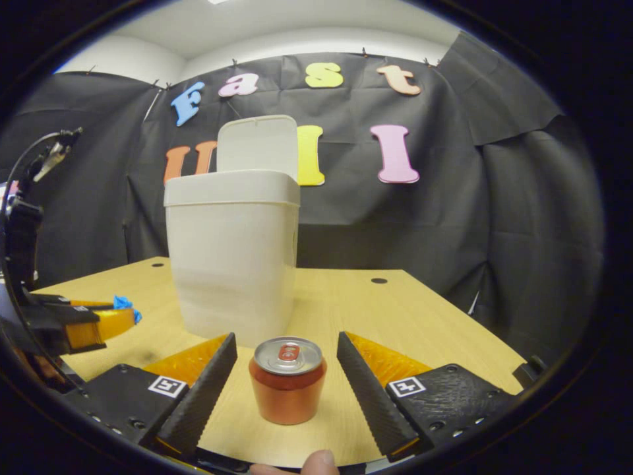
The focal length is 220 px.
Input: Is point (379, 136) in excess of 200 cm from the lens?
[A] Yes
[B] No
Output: B
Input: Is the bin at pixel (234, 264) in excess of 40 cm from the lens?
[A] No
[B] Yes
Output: A
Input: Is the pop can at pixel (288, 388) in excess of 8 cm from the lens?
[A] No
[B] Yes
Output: B
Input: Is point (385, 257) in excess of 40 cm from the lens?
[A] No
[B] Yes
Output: B
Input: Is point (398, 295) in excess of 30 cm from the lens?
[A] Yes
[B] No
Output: A
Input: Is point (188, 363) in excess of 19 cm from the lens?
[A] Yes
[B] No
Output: B
